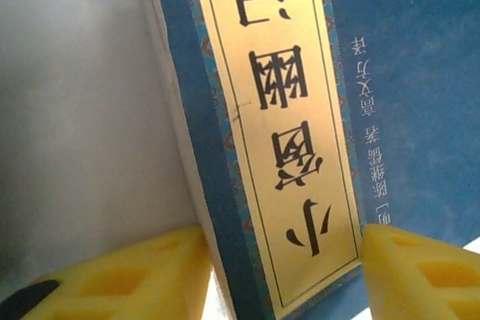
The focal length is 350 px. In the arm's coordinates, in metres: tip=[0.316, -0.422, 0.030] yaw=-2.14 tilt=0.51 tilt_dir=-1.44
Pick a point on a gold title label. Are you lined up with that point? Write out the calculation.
Gold title label: pixel (262, 123)
Going straight down, the gripper lands at: (285, 241)
Offset right in the image ~ -0.010 m
Offset up in the image ~ 0.034 m
Image right, in the arm's axes = (cos(yaw), sin(yaw)) = (cos(-2.14), sin(-2.14)) = (-0.539, -0.842)
Image up, in the arm's axes = (-sin(yaw), cos(yaw)) = (0.842, -0.539)
Move = offset right * image right + offset up * image up = -0.010 * (-0.539, -0.842) + 0.034 * (0.842, -0.539) = (0.034, -0.010) m
New position = tip + move = (0.316, -0.422) + (0.034, -0.010) = (0.350, -0.432) m
Length of the move = sqrt(0.034**2 + (-0.010)**2) = 0.035 m
Lined up (within 0.02 m)? 0.035 >= 0.02, so no
